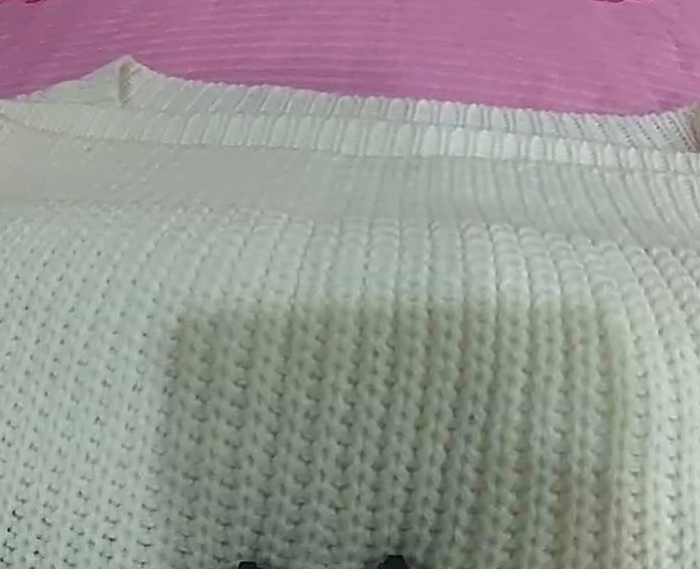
Operator: Taking depth into account, what's the distance between pixel (660, 202) and pixel (147, 215)?
1. 13.0 cm 2. 6.5 cm 3. 1.7 cm 4. 3.3 cm
Robot: 1
Operator: Range to pixel (649, 314)?
1. 11.4 cm 2. 2.4 cm 3. 5.2 cm
Robot: 1
Operator: I'd like the distance from the camera to pixel (392, 487).
1. 10.6 cm 2. 5.2 cm
Robot: 1
Operator: Give me the range from the camera to pixel (147, 215).
1. 21.0 cm 2. 14.6 cm
Robot: 2
Operator: Check if pixel (660, 202) is closer to camera than pixel (568, 134).
1. Yes 2. No
Robot: 1
Operator: what is distance of pixel (672, 342) to the camera
1. 11.0 cm 2. 26.8 cm 3. 17.2 cm 4. 7.1 cm
Robot: 1
Operator: what is distance of pixel (150, 302) to the camera
1. 7.3 cm 2. 12.7 cm
Robot: 2
Operator: Using depth, how far is pixel (150, 302) from pixel (672, 342)?
1. 1.5 cm 2. 2.9 cm 3. 10.6 cm 4. 5.6 cm
Robot: 3
